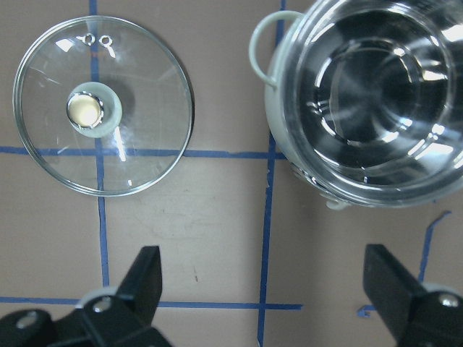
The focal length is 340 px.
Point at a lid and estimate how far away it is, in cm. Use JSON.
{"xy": [103, 93], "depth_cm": 40.8}
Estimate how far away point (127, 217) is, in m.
0.49
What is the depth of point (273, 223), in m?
0.49
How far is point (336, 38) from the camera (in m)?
0.38
